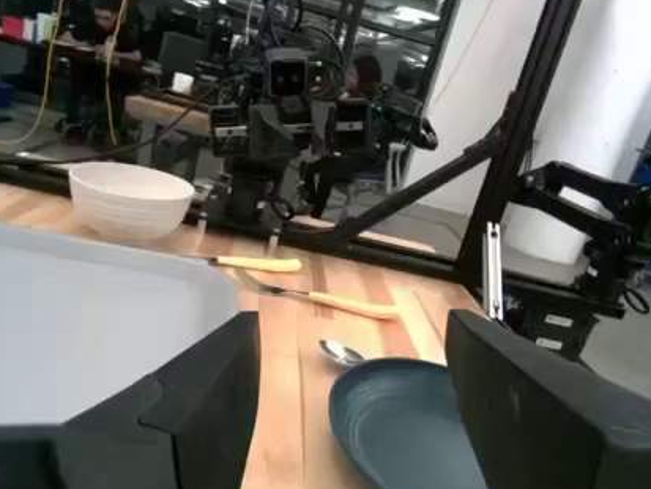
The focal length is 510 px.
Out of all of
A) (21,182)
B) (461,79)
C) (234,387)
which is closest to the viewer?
(234,387)

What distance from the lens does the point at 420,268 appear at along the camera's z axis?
801mm

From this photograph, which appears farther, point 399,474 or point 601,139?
point 601,139

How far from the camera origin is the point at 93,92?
3.690 meters

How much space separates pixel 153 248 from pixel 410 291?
0.350m

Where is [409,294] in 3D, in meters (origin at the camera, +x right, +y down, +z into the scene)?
(0.114, 0.068, 0.705)

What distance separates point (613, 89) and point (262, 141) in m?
4.146

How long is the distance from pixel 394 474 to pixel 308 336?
18.7 cm

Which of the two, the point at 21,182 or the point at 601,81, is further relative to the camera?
the point at 601,81

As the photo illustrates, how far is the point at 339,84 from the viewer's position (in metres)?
0.581

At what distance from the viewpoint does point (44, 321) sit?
0.413 m

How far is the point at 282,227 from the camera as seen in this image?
75.9 centimetres

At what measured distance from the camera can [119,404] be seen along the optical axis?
6.5 cm

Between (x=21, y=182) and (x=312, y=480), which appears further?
(x=21, y=182)

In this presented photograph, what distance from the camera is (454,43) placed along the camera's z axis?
3.733 meters

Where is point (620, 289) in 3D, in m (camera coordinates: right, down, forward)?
(0.483, 0.074, 0.846)

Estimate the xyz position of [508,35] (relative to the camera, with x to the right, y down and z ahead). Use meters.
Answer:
(1.308, -1.498, 3.680)

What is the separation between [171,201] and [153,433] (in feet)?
1.841

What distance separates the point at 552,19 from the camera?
0.695 metres

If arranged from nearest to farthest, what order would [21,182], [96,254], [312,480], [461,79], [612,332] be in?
1. [312,480]
2. [96,254]
3. [21,182]
4. [612,332]
5. [461,79]

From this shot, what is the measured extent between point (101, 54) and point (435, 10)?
2490 mm

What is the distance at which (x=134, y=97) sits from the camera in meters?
1.985

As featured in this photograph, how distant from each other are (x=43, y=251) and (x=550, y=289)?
74.1 cm
